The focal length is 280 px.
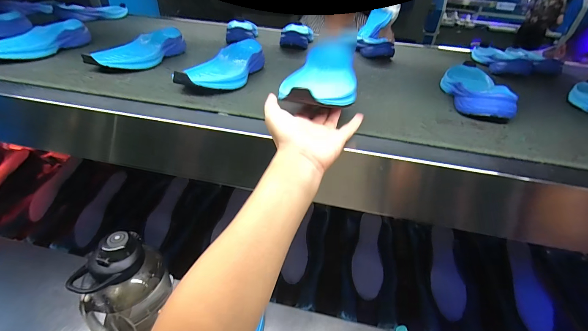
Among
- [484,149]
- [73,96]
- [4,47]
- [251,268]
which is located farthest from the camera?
[4,47]

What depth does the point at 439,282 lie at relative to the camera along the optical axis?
0.668 m

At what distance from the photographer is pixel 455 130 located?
1.354 ft

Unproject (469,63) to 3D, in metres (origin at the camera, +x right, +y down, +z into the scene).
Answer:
(0.390, -0.227, 0.614)

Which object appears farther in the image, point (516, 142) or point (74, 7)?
point (74, 7)

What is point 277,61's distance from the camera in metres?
0.671

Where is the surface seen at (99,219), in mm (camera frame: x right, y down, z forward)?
(-523, 146, 739)

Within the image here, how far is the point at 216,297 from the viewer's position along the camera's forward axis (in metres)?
0.213

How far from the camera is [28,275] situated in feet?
1.964

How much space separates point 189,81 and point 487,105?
0.464m

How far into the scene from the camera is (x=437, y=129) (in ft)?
1.344

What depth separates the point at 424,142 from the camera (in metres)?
0.374

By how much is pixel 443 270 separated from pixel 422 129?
1.490ft

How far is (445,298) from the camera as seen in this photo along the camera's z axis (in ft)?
2.140

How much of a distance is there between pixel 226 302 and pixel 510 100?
0.481 meters

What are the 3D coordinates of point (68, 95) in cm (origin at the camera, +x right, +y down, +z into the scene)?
(-35.0, -10.9, 42.8)

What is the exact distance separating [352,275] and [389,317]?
11.7 centimetres

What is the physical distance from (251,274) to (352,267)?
521mm

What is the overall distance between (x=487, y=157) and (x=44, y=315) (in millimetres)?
808

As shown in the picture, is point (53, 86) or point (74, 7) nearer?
point (53, 86)

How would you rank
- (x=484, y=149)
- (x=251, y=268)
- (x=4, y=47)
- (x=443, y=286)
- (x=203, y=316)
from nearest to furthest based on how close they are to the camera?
(x=203, y=316)
(x=251, y=268)
(x=484, y=149)
(x=4, y=47)
(x=443, y=286)

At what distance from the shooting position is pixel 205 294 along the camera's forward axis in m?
0.213

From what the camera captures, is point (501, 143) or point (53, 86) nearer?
point (501, 143)
